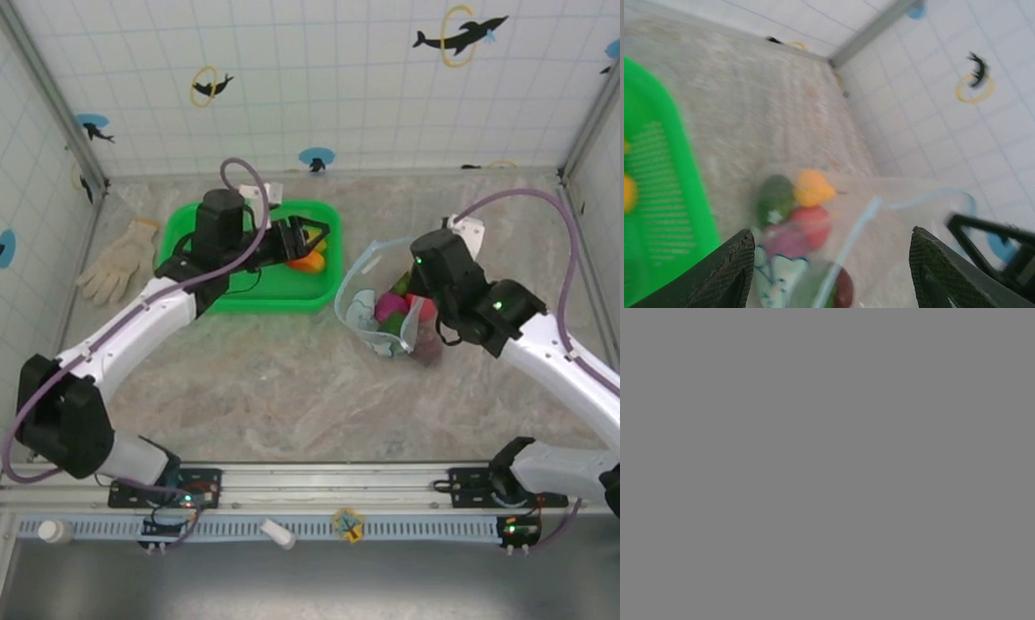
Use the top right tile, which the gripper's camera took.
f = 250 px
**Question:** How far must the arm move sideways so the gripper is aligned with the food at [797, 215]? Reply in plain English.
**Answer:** Roughly 4.7 cm left for the food at [797, 215].

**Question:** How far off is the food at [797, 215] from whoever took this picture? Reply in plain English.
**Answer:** Approximately 36.5 cm.

